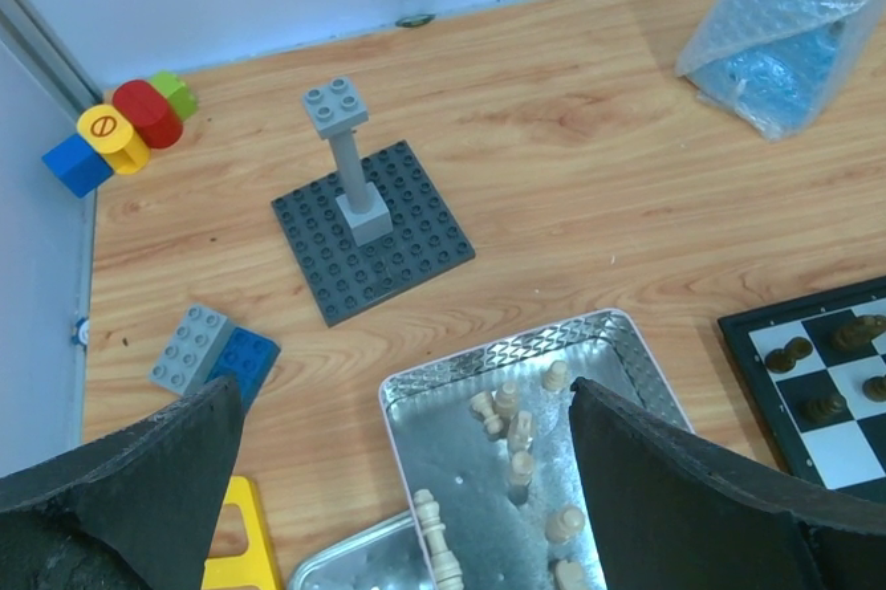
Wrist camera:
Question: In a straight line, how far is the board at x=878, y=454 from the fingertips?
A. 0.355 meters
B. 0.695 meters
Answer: A. 0.355 meters

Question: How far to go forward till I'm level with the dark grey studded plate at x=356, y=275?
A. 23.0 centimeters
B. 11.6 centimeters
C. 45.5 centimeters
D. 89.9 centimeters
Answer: A. 23.0 centimeters

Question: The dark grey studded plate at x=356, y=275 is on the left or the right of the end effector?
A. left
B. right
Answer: A. left

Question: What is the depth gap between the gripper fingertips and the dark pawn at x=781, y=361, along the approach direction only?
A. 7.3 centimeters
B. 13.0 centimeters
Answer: B. 13.0 centimeters

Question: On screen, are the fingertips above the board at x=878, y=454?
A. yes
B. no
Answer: A. yes

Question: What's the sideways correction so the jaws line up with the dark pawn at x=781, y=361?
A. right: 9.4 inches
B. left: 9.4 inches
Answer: A. right: 9.4 inches

